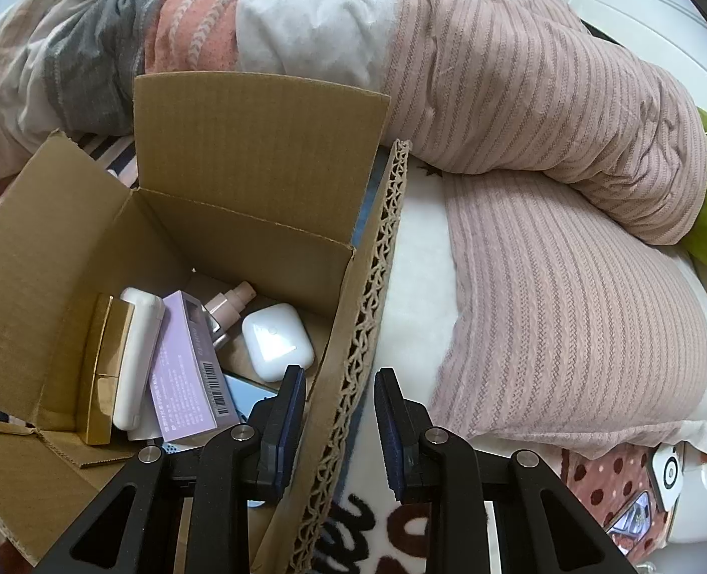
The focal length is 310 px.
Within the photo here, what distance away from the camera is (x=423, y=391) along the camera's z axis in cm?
21.8

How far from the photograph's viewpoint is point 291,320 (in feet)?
0.703

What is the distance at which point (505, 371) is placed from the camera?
0.171m

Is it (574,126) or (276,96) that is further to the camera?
(574,126)

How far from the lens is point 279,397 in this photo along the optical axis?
3.56 inches

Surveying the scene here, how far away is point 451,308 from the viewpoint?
0.255 meters

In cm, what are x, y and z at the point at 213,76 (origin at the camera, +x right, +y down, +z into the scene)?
(-5.9, -9.3, 10.1)

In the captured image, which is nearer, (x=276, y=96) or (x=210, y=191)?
(x=276, y=96)

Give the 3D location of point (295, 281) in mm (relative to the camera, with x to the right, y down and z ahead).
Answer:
(-37, -3, 196)

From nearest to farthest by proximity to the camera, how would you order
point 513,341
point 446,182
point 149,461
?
1. point 149,461
2. point 513,341
3. point 446,182

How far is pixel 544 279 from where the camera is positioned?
191 mm

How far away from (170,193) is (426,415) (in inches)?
6.54

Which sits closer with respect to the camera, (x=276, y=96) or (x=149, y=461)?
(x=149, y=461)

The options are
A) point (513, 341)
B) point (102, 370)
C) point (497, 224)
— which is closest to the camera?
point (102, 370)

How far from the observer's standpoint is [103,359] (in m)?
0.129

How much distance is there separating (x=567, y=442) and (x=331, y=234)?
0.698ft

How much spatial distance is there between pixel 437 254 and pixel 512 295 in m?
0.097

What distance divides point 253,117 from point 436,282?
20.4 cm

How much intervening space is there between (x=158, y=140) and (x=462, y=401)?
23.6cm

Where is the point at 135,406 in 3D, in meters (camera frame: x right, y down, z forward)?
(-0.129, 0.070, 0.139)

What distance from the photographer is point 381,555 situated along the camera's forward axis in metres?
0.157

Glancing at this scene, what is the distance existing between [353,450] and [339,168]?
0.182m

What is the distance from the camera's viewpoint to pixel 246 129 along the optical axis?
0.382 ft
